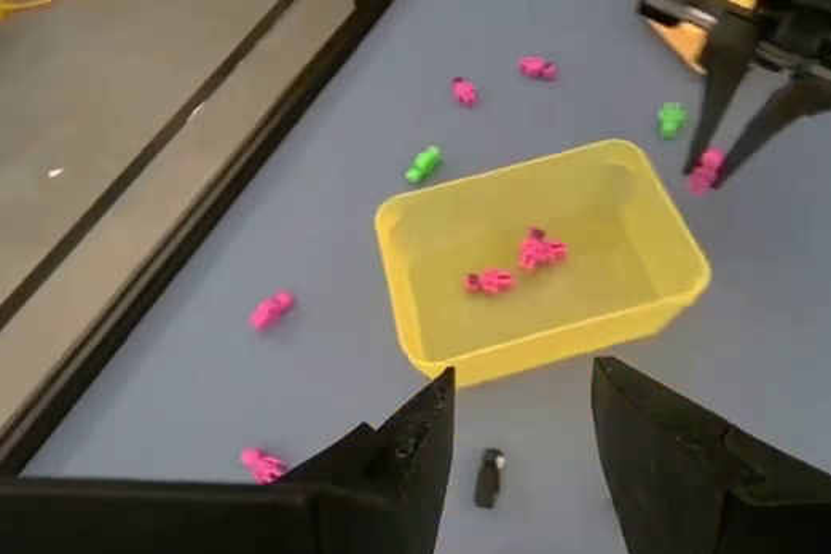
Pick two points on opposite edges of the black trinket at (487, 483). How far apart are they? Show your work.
True size ~ 3.5 cm
Edges: (483, 508), (494, 448)
Size in pixels = sqrt((494 - 483)**2 + (508 - 448)**2) = 61 px
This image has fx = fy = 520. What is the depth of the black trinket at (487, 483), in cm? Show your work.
Depth = focal length * true size / size in pixels = 520 * 3.5 / 61 = 29.8 cm
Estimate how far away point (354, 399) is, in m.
0.35
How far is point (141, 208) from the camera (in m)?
1.65
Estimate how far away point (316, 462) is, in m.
0.06
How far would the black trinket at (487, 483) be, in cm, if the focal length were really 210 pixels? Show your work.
Depth = focal length * true size / size in pixels = 210 * 3.5 / 61 = 12.0 cm
